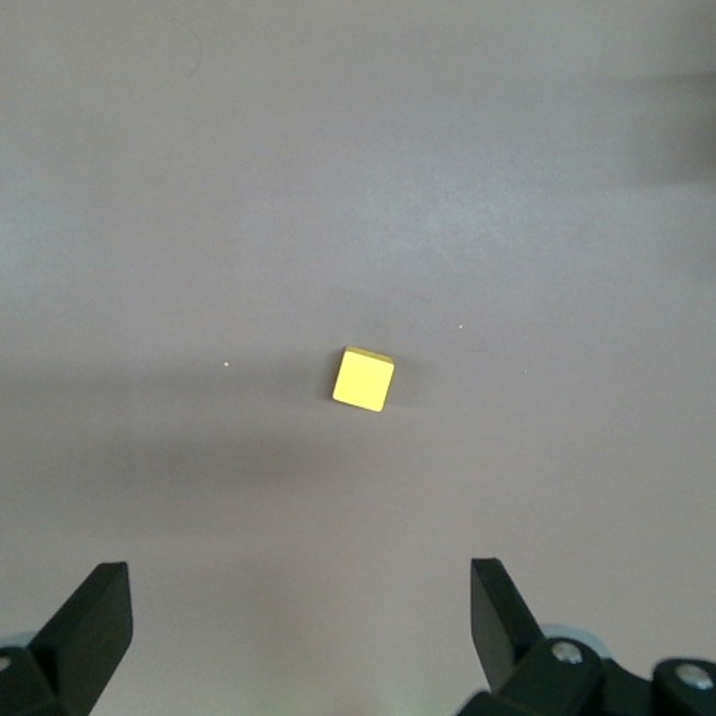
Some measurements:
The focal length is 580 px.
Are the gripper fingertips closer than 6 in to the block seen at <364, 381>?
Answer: No
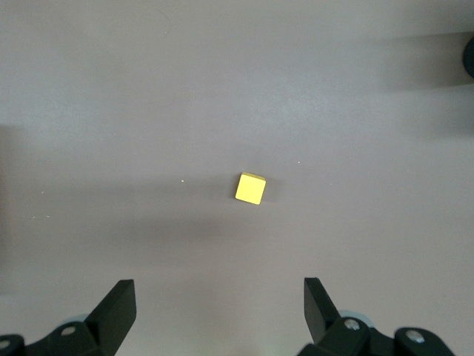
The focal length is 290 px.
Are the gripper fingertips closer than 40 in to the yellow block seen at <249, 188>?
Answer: Yes
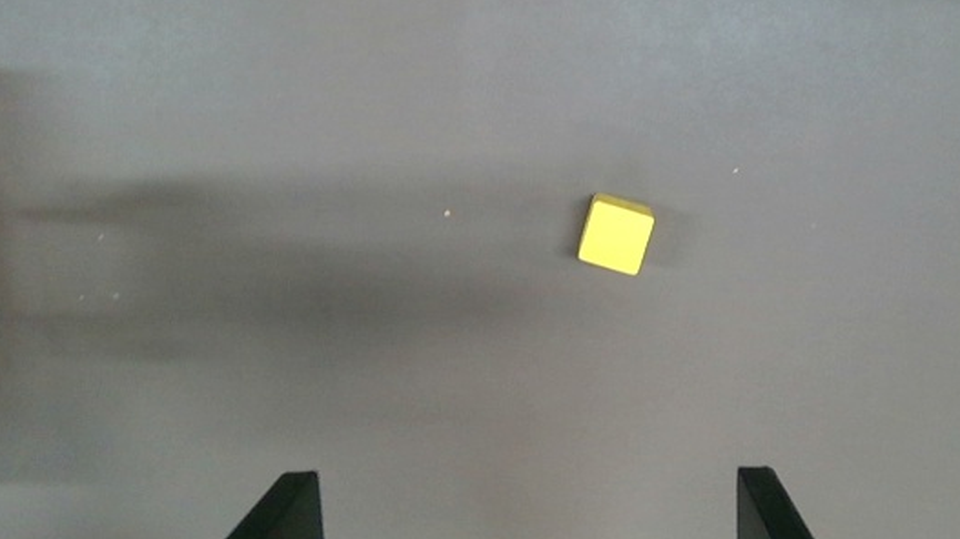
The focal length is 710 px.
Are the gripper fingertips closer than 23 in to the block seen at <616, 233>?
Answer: Yes
